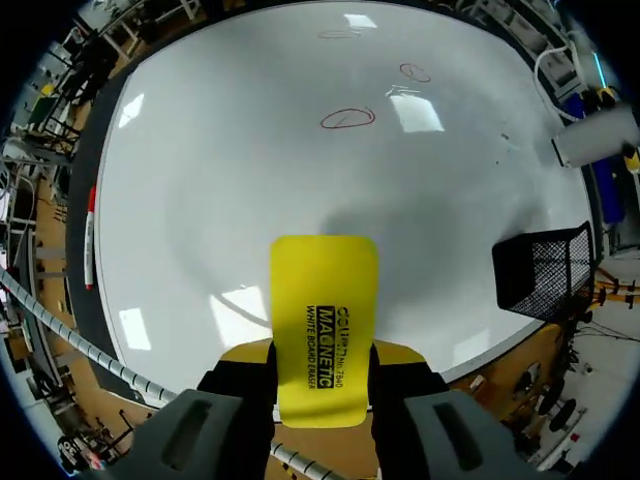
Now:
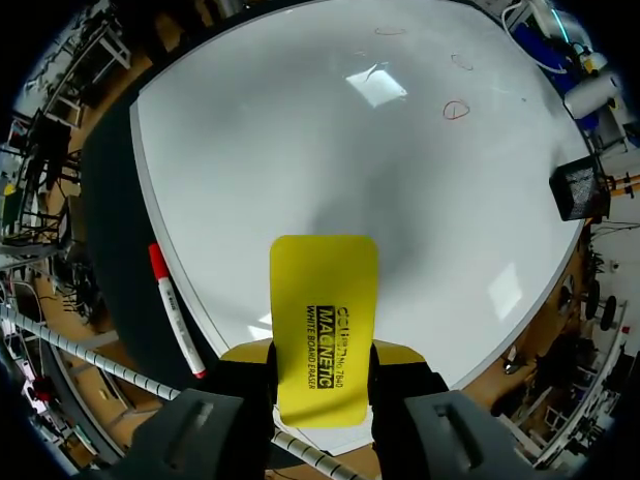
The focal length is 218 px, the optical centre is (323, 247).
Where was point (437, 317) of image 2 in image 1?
[215, 328]
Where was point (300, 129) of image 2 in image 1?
[182, 128]
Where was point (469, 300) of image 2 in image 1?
[256, 334]
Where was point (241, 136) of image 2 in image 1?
[154, 126]
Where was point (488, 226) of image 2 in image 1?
hidden
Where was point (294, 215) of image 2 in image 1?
[149, 194]
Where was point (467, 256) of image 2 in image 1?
[264, 285]
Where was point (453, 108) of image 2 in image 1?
[344, 116]
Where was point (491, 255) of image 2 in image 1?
hidden
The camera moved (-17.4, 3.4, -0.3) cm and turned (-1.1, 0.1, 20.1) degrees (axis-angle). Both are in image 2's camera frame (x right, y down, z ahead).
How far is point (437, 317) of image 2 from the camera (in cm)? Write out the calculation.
Same point in image 1: (215, 328)
Lens distortion: too large to triangulate
Depth by eye ≈ 17.5 cm
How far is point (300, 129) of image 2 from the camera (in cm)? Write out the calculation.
Same point in image 1: (182, 128)
Lens distortion: too large to triangulate
Depth by eye ≈ 17.9 cm
